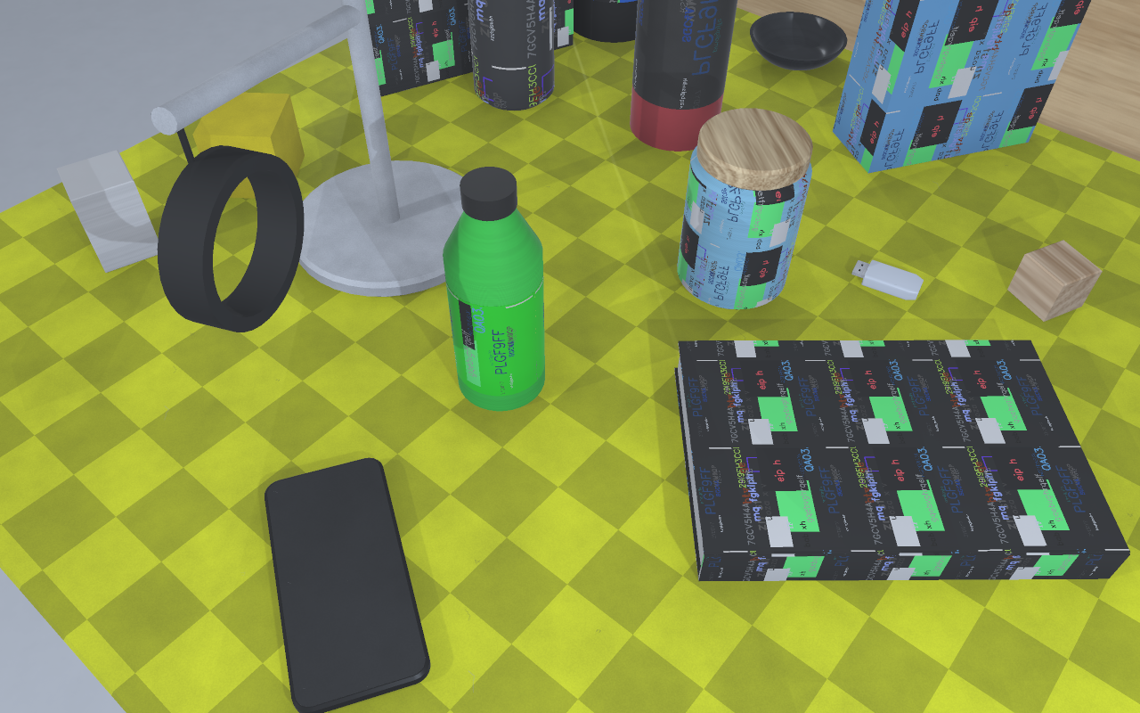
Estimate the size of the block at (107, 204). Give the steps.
Actual size: about 7.6 cm
Edge pixels: (88, 159), (133, 262)
Apparent size = sqrt((133 - 88)^2 + (262 - 159)^2) = 112 px
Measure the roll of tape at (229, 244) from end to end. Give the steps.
Actual size: about 8.8 cm
Edge pixels: (213, 326), (248, 150)
Apparent size = sqrt((248 - 213)^2 + (326 - 150)^2) = 179 px
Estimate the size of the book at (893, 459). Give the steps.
Actual size: about 22.8 cm
Edge pixels: (685, 460), (1087, 459)
Apparent size = sqrt((1087 - 685)^2 + (460 - 459)^2) = 402 px
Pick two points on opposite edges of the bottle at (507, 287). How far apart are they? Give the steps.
Actual size: about 5.4 cm
Edge pixels: (447, 289), (542, 287)
Apparent size = sqrt((542 - 447)^2 + (289 - 287)^2) = 95 px
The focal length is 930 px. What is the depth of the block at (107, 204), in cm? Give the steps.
Distance from the camera = focal length * actual size / apparent size = 930 * 7.6 / 112 = 63.1 cm
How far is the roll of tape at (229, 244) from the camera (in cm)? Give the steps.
Distance from the camera = focal length * actual size / apparent size = 930 * 8.8 / 179 = 45.7 cm
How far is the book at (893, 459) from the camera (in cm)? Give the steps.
Distance from the camera = focal length * actual size / apparent size = 930 * 22.8 / 402 = 52.7 cm
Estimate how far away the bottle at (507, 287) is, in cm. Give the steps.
Distance from the camera = focal length * actual size / apparent size = 930 * 5.4 / 95 = 52.9 cm
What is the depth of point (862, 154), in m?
0.757
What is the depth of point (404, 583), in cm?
49.7
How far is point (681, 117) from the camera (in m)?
0.750
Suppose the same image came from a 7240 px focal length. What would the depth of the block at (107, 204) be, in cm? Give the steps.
Distance from the camera = focal length * actual size / apparent size = 7240 * 7.6 / 112 = 491.3 cm
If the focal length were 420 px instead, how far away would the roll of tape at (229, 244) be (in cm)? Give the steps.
Distance from the camera = focal length * actual size / apparent size = 420 * 8.8 / 179 = 20.6 cm
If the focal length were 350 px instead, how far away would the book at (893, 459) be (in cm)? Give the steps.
Distance from the camera = focal length * actual size / apparent size = 350 * 22.8 / 402 = 19.9 cm
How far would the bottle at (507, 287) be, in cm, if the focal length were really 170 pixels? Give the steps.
Distance from the camera = focal length * actual size / apparent size = 170 * 5.4 / 95 = 9.7 cm
